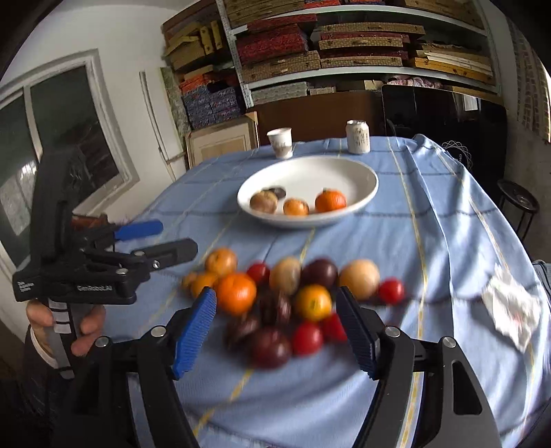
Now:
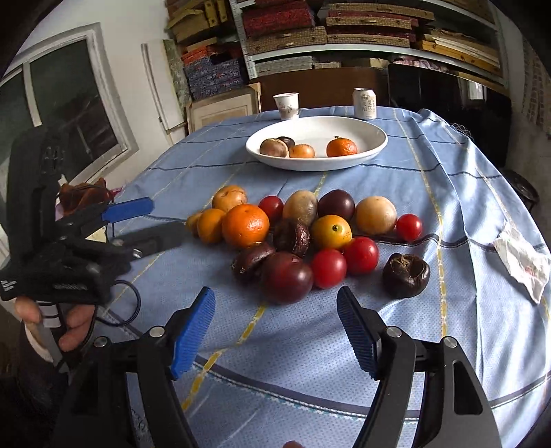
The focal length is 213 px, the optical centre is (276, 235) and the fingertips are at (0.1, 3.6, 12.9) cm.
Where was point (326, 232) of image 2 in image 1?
[306, 307]
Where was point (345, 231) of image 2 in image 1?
[324, 306]
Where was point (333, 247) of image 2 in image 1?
[312, 320]
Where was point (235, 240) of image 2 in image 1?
[224, 308]
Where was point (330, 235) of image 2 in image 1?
[309, 309]
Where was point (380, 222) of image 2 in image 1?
[362, 289]
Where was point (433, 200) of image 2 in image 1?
[421, 253]
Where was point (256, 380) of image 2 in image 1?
[242, 433]
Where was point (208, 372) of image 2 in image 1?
[203, 426]
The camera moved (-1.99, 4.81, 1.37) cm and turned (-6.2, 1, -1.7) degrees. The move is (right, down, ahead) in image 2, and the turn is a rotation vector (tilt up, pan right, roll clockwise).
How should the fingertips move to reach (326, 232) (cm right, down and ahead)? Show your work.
Match in image 1: (306, 307)
Lens distortion: too large to triangulate
Depth by eye ≈ 17.6 cm
Right of the camera = (x - centre x) · depth / focal length = (326 - 276) · 17.6 / 213 = 4.1 cm
Down from the camera = (y - centre y) · depth / focal length = (232 - 235) · 17.6 / 213 = -0.2 cm
From the fingertips = (right, down, depth) - fingertips = (4.1, -0.2, 17.6) - (0.1, 3.6, 12.9) = (4.0, -3.8, 4.7) cm
Is that point where the fingertips would close? no
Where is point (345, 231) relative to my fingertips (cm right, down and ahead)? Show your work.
Match in image 1: (324, 306)
Lens distortion: too large to triangulate
Depth by eye ≈ 17.4 cm
Right of the camera ≈ 5.8 cm
Down from the camera ≈ -0.3 cm
From the fingertips = (right, down, depth) - fingertips = (5.8, -0.3, 17.4) - (0.1, 3.6, 12.9) = (5.7, -3.9, 4.5) cm
Is that point where the fingertips would close? no
